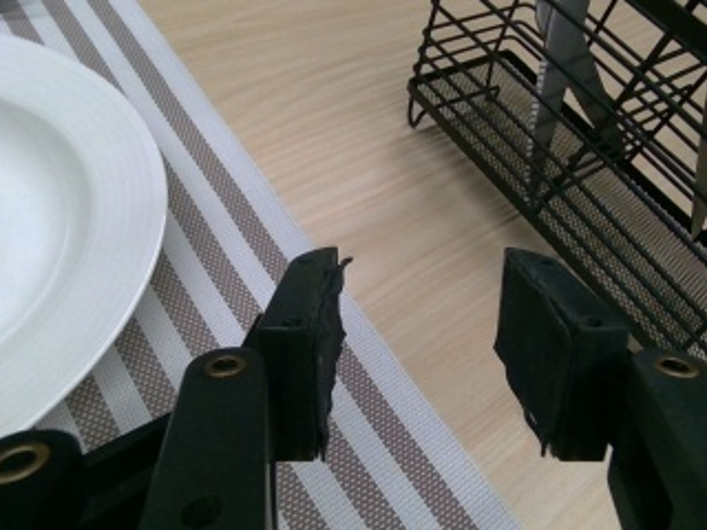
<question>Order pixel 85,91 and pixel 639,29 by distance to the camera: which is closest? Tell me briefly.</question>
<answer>Between pixel 85,91 and pixel 639,29, the one that comes first in depth is pixel 85,91.</answer>
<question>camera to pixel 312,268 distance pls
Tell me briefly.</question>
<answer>From the lens, pixel 312,268 is about 9.8 cm away.</answer>
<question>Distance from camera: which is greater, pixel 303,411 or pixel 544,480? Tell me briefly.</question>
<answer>Of pixel 303,411 and pixel 544,480, the more distant from the viewpoint is pixel 544,480.</answer>
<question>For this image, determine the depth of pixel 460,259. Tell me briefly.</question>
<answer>Pixel 460,259 sits 23.8 cm from the camera.</answer>
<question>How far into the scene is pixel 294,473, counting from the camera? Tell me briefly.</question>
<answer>Pixel 294,473 is at a depth of 17.9 cm.</answer>
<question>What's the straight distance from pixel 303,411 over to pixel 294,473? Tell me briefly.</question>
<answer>In the real scene, pixel 303,411 and pixel 294,473 are separated by 11.5 cm, point to point.</answer>
